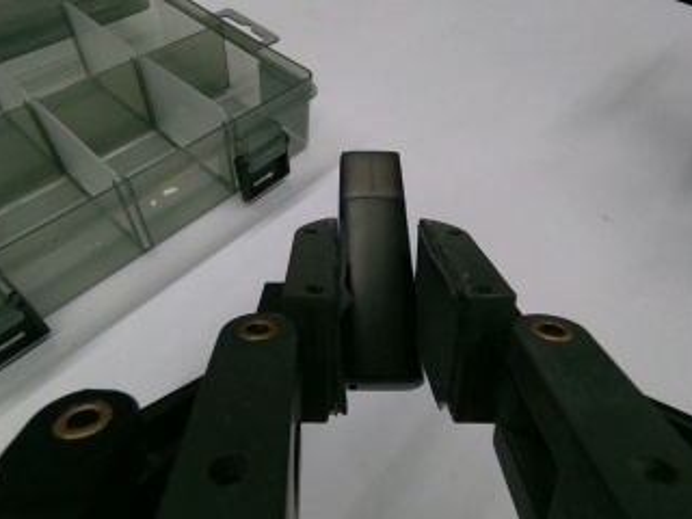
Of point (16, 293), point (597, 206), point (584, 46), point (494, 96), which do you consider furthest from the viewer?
point (584, 46)

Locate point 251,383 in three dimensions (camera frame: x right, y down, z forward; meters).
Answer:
(-0.012, 0.016, 0.061)

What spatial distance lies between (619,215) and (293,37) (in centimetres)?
22.2

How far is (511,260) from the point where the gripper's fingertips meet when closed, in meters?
0.114

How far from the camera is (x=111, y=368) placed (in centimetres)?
16.4

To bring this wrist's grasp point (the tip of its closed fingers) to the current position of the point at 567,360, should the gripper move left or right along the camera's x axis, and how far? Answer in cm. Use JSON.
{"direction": "right", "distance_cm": 2.1}

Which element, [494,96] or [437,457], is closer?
[437,457]

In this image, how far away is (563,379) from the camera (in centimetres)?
6.1

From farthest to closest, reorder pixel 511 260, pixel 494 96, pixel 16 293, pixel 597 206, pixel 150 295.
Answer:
1. pixel 494 96
2. pixel 597 206
3. pixel 511 260
4. pixel 150 295
5. pixel 16 293

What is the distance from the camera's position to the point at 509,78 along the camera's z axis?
11.65 inches

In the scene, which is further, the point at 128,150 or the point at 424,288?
the point at 128,150

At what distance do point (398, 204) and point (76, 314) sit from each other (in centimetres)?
13.8

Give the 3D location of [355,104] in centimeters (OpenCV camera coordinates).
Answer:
(0.5, -8.8, 26.7)

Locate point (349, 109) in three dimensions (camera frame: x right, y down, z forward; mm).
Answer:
(2, -84, 264)

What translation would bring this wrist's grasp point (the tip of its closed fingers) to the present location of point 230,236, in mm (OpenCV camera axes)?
(-60, -17, 90)

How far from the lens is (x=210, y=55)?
0.770 feet

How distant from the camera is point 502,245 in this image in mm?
213

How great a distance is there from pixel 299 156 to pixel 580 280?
0.472 ft

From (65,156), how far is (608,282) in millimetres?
240

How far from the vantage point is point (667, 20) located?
362 mm

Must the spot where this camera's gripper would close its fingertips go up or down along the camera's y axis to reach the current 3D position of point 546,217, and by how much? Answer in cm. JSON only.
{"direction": "up", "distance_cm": 2.8}

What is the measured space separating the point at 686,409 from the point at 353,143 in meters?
0.185

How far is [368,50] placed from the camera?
30.2 cm

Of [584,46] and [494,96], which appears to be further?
[584,46]

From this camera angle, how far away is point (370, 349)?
3.62 inches

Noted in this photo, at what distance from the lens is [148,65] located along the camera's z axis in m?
0.205

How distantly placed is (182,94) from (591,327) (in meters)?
0.195
